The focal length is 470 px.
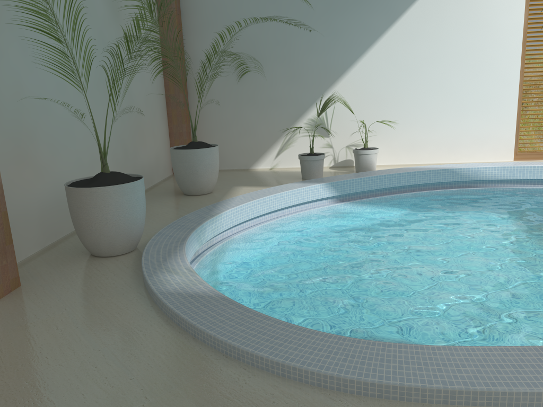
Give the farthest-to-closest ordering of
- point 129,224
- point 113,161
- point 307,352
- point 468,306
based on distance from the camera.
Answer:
point 113,161
point 129,224
point 468,306
point 307,352

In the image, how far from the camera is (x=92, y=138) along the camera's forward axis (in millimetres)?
5300

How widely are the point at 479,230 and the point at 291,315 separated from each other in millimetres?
2812

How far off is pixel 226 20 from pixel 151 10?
444 centimetres

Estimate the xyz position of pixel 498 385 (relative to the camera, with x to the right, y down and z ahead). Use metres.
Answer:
(0.96, 0.77, 2.00)

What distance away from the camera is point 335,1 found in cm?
747

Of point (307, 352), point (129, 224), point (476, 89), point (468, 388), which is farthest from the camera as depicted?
point (476, 89)

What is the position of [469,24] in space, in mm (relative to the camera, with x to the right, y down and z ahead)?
(3095, -2805, 7349)

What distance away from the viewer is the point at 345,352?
7.53ft

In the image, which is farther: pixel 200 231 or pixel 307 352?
pixel 200 231

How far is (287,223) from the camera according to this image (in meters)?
5.79

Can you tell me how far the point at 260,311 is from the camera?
351 centimetres

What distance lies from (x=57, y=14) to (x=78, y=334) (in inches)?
133

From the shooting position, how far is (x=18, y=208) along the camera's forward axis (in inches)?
157

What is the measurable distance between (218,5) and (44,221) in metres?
4.90

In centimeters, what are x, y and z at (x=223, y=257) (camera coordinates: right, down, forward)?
(-48, 54, 470)

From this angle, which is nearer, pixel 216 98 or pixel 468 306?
pixel 468 306

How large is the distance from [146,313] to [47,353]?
607 millimetres

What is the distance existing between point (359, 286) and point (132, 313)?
1821 millimetres

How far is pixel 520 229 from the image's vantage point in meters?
5.14

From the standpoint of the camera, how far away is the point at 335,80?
25.4ft

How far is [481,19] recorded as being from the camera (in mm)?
7316

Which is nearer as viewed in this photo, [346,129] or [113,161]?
[113,161]
